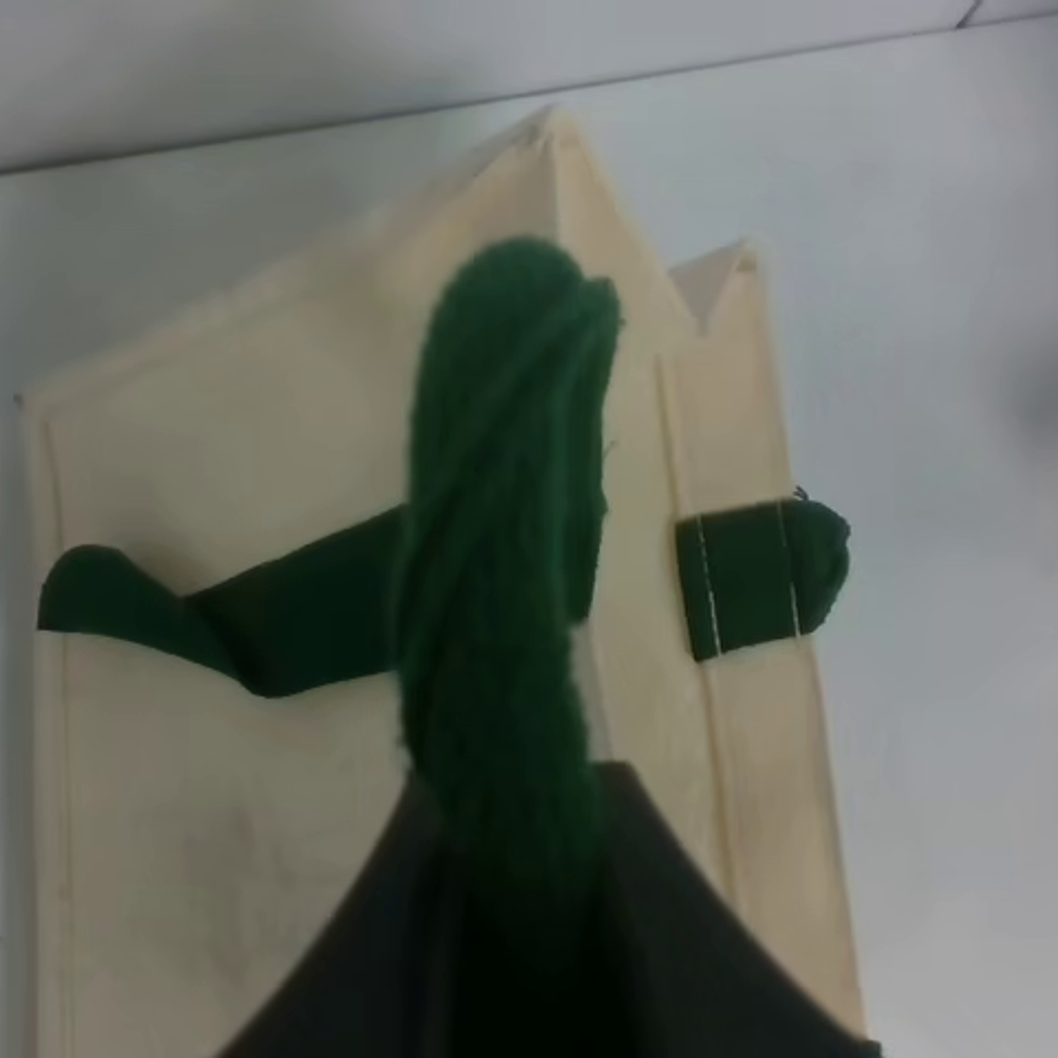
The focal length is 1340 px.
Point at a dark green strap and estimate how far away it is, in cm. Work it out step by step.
Position in the image: (763, 567)
Opposite edges: (754, 505), (778, 637)
Apparent size = √((778 - 754)² + (637 - 505)²) = 134 px
Real size ≈ 4.8 cm
Depth = focal length × real size / apparent size = 1340 × 4.8 / 134 = 48.0 cm
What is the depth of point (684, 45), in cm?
52.5
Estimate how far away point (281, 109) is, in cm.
51.1
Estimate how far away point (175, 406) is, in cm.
47.8
